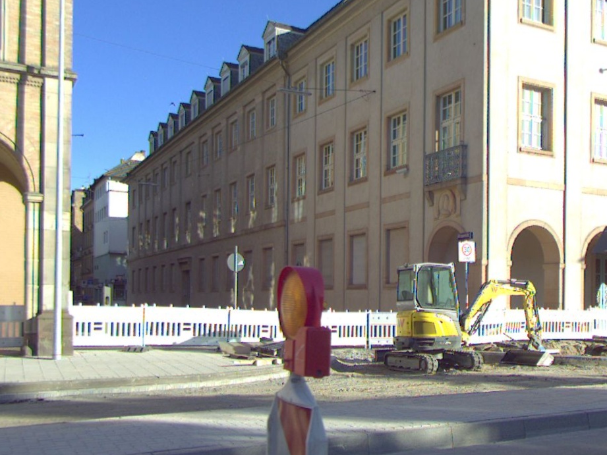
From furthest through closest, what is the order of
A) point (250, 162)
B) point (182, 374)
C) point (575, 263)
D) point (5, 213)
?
1. point (250, 162)
2. point (575, 263)
3. point (5, 213)
4. point (182, 374)

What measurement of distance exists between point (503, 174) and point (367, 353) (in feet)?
24.4

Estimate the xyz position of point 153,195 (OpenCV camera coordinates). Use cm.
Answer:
(-1300, -256, 5792)

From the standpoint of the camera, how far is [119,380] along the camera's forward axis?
36.3 ft

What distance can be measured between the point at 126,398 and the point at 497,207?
46.4 feet

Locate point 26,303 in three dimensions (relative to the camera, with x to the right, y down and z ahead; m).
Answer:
(-5.97, 1.59, 14.24)

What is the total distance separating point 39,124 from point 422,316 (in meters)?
9.28

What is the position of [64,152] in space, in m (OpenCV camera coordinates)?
(-5.20, -1.55, 14.75)

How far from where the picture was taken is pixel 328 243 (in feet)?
95.5

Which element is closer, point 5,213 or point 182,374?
point 182,374

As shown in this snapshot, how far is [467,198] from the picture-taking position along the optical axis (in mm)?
20645

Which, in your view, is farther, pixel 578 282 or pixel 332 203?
pixel 332 203

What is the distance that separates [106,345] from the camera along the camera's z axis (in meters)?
15.9

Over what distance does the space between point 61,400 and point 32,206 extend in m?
6.04

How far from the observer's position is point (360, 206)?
86.7 ft

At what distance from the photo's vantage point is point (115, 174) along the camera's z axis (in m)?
81.8

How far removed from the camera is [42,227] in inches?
568

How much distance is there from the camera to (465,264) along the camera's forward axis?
20.4m

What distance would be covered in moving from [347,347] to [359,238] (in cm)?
926

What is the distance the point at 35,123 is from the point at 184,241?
33.6 meters

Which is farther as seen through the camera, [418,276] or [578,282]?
[578,282]

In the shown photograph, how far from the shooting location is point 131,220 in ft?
219

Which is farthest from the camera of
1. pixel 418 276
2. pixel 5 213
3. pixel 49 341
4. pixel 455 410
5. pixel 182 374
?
pixel 5 213
